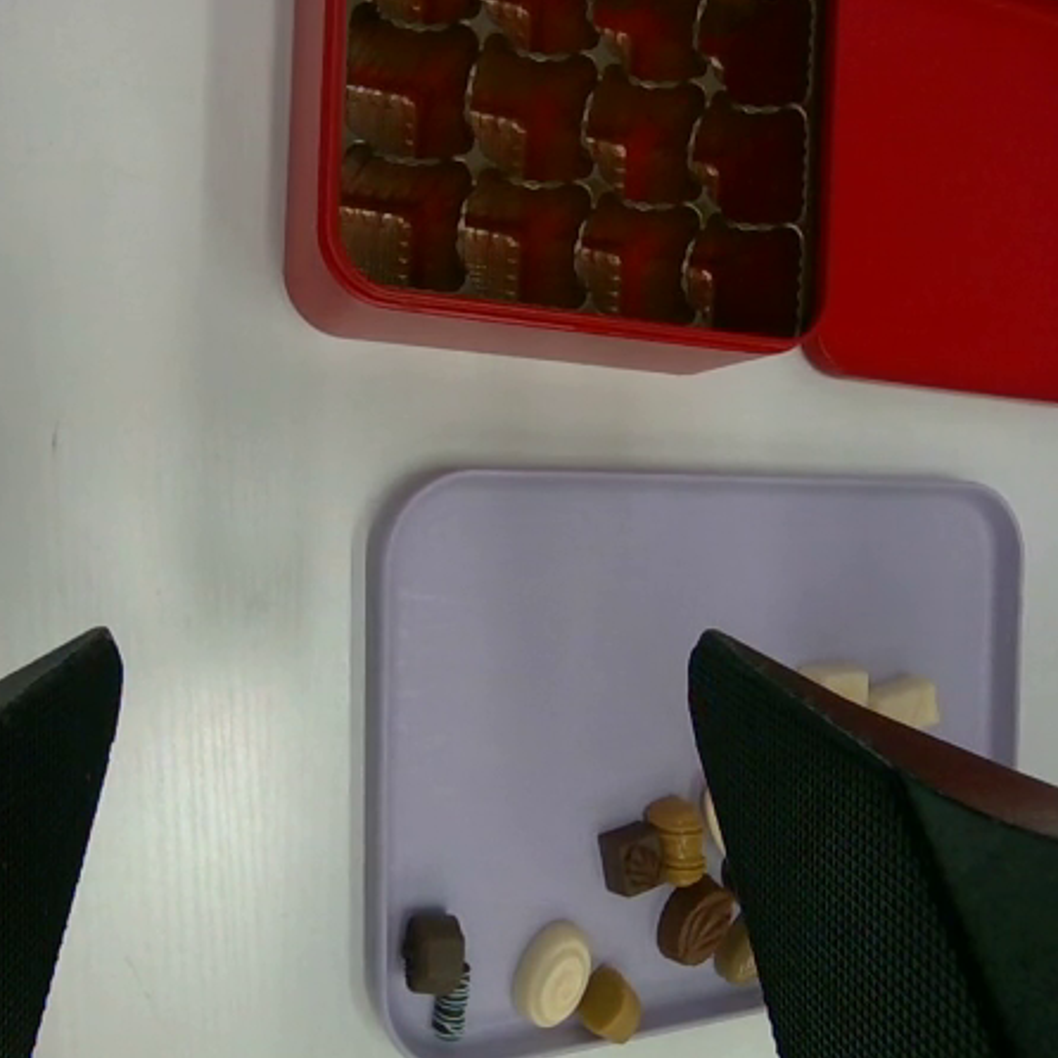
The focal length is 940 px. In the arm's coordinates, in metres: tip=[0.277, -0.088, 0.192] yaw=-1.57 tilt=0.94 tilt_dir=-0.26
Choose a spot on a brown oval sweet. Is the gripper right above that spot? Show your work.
Brown oval sweet: at (698, 909)
Going straight down, the gripper lands at: (238, 610)
Error right in the picture ≈ 0.178 m
Error up in the picture ≈ -0.122 m
Picture right, in the arm's axes = (cos(yaw), sin(yaw)) = (cos(-1.57), sin(-1.57)) = (0.001, -1.000)
Picture up, in the arm's axes = (-sin(yaw), cos(yaw)) = (1.000, 0.001)
Move = error right × picture right + error up × picture up = 0.178 × (0.001, -1.000) + (-0.122) × (1.000, 0.001) = (-0.122, -0.178) m
Target = tip + move = (0.277, -0.088) + (-0.122, -0.178) = (0.155, -0.266) m
Length of the move = √((-0.122)² + (-0.178)²) = 0.216 m
Lined up (within 0.02 m)? 0.216 ≥ 0.02, so no
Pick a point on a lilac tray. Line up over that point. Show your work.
Lilac tray: at (542, 601)
Going straight down, the gripper lands at: (238, 610)
Error right in the picture ≈ 0.114 m
Error up in the picture ≈ 0.001 m
Picture right, in the arm's axes = (cos(yaw), sin(yaw)) = (cos(-1.57), sin(-1.57)) = (0.001, -1.000)
Picture up, in the arm's axes = (-sin(yaw), cos(yaw)) = (1.000, 0.001)
Move = error right × picture right + error up × picture up = 0.114 × (0.001, -1.000) + 0.001 × (1.000, 0.001) = (0.001, -0.114) m
Target = tip + move = (0.277, -0.088) + (0.001, -0.114) = (0.278, -0.202) m
Length of the move = √(0.001² + (-0.114)²) = 0.114 m
Lined up before the move (within 0.02 m)? 0.114 ≥ 0.02, so no
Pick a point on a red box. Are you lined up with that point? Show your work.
Red box: at (973, 103)
Going straight down, the gripper lands at: (238, 610)
Error right in the picture ≈ 0.329 m
Error up in the picture ≈ 0.224 m
Picture right, in the arm's axes = (cos(yaw), sin(yaw)) = (cos(-1.57), sin(-1.57)) = (0.001, -1.000)
Picture up, in the arm's axes = (-sin(yaw), cos(yaw)) = (1.000, 0.001)
Move = error right × picture right + error up × picture up = 0.329 × (0.001, -1.000) + 0.224 × (1.000, 0.001) = (0.224, -0.329) m
Target = tip + move = (0.277, -0.088) + (0.224, -0.329) = (0.501, -0.417) m
Length of the move = √(0.224² + (-0.329)²) = 0.398 m
Lined up (within 0.02 m)? 0.398 ≥ 0.02, so no
